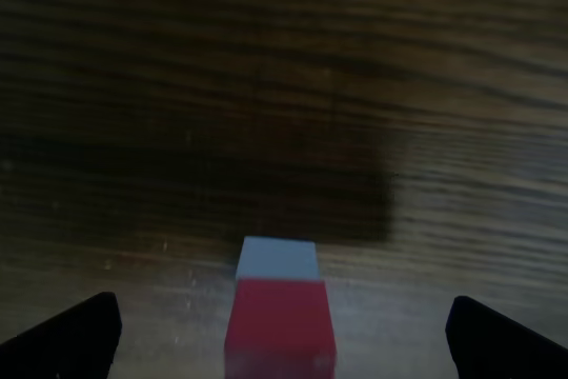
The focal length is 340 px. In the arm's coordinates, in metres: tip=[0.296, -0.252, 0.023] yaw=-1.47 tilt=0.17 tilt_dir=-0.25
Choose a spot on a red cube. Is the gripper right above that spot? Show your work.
Red cube: at (280, 326)
Spot straight below the gripper: (279, 316)
Error right in the image ≈ 0.000 m
Error up in the image ≈ 0.007 m (as if seen from straight overhead; perspective puts the point's pixel below the landing spot)
Image right, in the arm's axes = (cos(yaw), sin(yaw)) = (cos(-1.47), sin(-1.47)) = (0.101, -0.995)
Image up, in the arm's axes = (-sin(yaw), cos(yaw)) = (0.995, 0.101)
Move = error right × image right + error up × image up = 0.000 × (0.101, -0.995) + 0.007 × (0.995, 0.101) = (0.007, 0.001) m
Target = tip + move = (0.296, -0.252) + (0.007, 0.001) = (0.303, -0.251) m
Length of the move = √(0.007² + 0.001²) = 0.007 m
Lined up (within 0.02 m)? 0.007 < 0.02, so yes
